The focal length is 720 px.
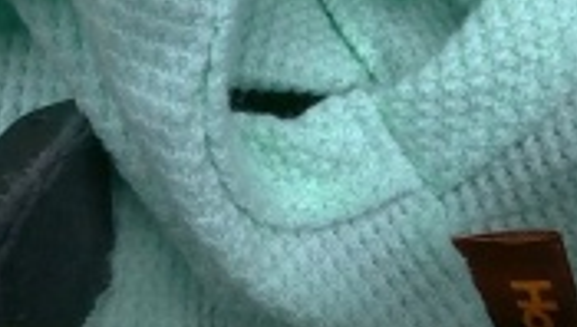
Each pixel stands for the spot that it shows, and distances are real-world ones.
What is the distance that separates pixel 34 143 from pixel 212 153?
0.064 feet

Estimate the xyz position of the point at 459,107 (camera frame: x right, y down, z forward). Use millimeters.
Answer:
(21, -7, 86)

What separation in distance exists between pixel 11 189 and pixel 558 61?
6.2 cm

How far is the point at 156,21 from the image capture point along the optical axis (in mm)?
77

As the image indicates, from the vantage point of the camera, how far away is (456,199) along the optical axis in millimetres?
90

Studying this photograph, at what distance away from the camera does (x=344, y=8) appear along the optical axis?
0.097 m

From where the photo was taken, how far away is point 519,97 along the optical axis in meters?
0.085

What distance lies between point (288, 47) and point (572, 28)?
36mm

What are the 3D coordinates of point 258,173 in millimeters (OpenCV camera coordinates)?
(-3, 1, 81)

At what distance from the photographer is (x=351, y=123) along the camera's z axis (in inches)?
3.31

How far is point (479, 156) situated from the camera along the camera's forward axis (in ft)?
0.289

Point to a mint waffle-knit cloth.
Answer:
(258, 31)

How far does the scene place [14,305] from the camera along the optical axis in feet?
0.228

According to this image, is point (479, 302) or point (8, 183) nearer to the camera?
point (8, 183)

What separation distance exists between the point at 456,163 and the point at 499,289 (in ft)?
0.051

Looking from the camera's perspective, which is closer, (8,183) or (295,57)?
(8,183)

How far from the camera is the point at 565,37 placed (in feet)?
0.276
